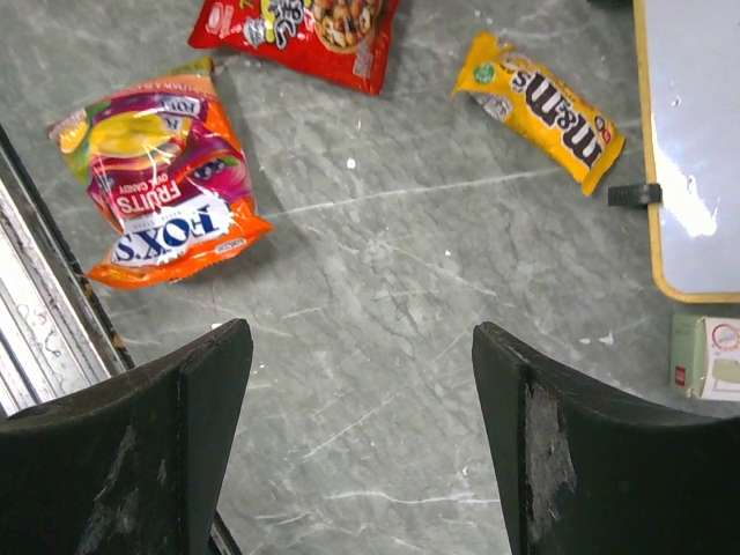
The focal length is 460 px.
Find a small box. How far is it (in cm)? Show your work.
Position in the image: (705, 343)
Opposite edges: (705, 317), (705, 398)
Size in pixels = 398 - 317 = 81 px
Actual size ~ 5.2 cm
Depth = focal length * actual size / size in pixels = 460 * 5.2 / 81 = 29.5 cm
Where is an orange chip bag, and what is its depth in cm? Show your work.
Position in the image: (155, 150)
Opposite edges: (122, 91), (189, 275)
Size in pixels = sqrt((189 - 122)**2 + (275 - 91)**2) = 196 px
Actual size ~ 14.0 cm
Depth = focal length * actual size / size in pixels = 460 * 14.0 / 196 = 32.9 cm
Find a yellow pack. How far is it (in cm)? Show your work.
Position in the image: (517, 89)
Opposite edges: (467, 56), (610, 165)
Size in pixels = sqrt((610 - 467)**2 + (165 - 56)**2) = 180 px
Actual size ~ 12.7 cm
Depth = focal length * actual size / size in pixels = 460 * 12.7 / 180 = 32.5 cm
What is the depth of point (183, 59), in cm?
34.9
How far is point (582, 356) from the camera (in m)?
0.330
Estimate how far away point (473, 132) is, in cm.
33.5
